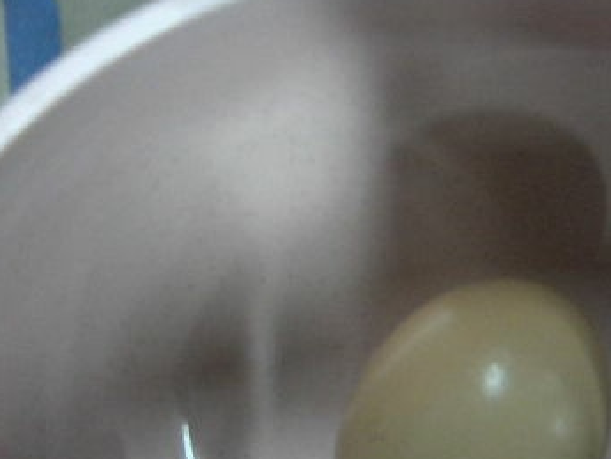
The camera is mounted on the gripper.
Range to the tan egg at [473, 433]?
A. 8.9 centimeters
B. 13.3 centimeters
B. 13.3 centimeters
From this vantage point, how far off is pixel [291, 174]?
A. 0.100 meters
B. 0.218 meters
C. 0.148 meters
C. 0.148 meters
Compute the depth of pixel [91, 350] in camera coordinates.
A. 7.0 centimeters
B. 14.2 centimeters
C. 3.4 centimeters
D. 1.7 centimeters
B. 14.2 centimeters
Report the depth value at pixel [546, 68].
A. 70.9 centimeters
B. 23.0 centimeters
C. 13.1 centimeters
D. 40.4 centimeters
C. 13.1 centimeters
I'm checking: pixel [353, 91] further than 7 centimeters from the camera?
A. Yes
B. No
A. Yes
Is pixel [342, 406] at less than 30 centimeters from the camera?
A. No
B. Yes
B. Yes
